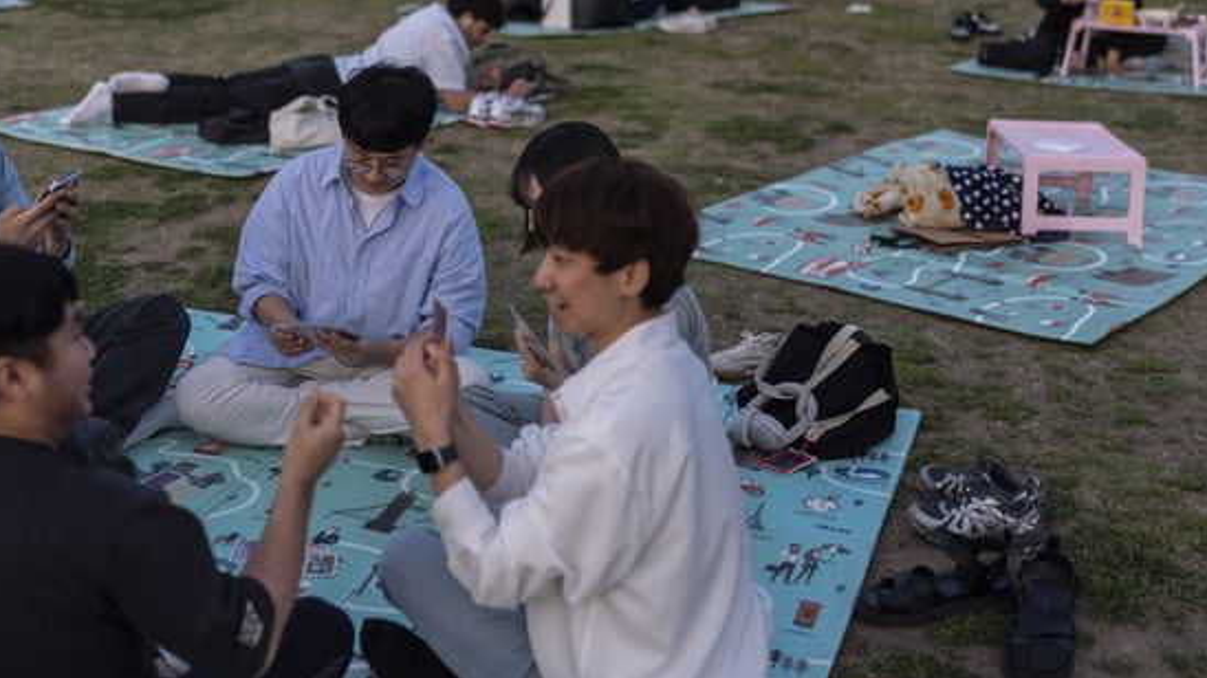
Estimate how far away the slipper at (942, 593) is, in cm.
400.0
